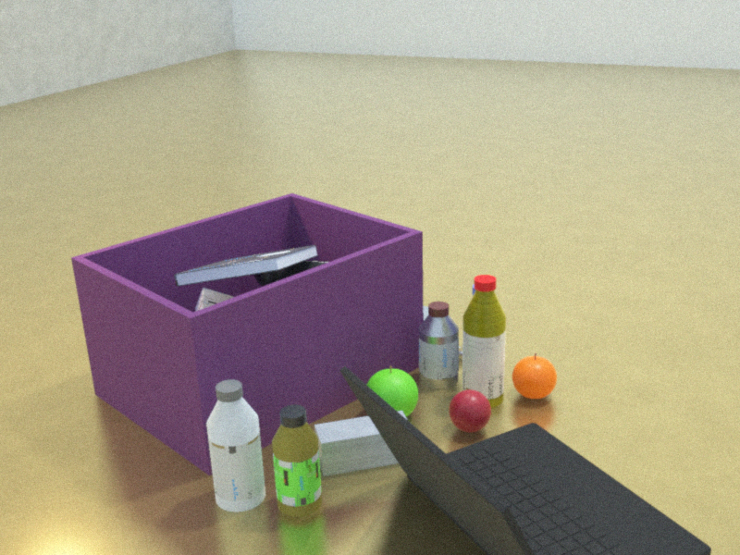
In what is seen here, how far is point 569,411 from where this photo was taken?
3.996 ft

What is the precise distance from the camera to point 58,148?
9.109ft

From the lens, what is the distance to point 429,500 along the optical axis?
1.04 meters

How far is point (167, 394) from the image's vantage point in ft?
3.69

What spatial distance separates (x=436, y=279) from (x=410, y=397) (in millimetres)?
521

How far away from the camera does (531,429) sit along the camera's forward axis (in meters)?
1.16

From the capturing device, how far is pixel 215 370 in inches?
42.02

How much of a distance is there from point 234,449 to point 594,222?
47.14 inches

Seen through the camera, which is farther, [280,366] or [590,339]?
[590,339]

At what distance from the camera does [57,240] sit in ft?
6.41

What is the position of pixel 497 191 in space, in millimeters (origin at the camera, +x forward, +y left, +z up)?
(2187, -319, 215)

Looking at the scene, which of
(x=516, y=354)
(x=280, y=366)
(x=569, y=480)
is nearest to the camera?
(x=569, y=480)

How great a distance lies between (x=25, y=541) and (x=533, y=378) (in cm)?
68.1

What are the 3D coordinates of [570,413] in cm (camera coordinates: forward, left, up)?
(121.1, -27.8, -19.0)

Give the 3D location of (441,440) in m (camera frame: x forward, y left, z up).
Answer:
(1.160, -0.095, -0.217)

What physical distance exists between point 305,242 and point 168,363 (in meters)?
0.43

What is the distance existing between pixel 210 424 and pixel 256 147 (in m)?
1.80

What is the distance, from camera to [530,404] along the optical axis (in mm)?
1238

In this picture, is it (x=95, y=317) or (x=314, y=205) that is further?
(x=314, y=205)

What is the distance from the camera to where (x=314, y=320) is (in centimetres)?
116.5

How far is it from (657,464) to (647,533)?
6.11 inches

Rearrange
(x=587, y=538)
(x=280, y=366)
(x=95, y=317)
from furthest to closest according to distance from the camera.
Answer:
(x=95, y=317) > (x=280, y=366) > (x=587, y=538)

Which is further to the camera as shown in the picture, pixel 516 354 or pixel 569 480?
pixel 516 354
